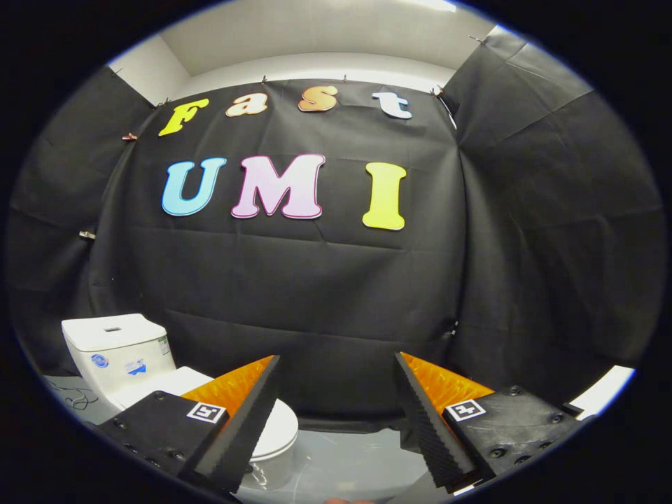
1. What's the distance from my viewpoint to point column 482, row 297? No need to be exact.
about 68 cm
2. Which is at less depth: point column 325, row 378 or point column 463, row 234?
point column 325, row 378
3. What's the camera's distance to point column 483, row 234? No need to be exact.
about 75 cm
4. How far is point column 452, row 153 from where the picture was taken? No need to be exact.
about 92 cm
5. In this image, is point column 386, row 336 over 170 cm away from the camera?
no
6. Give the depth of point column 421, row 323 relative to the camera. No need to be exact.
about 77 cm
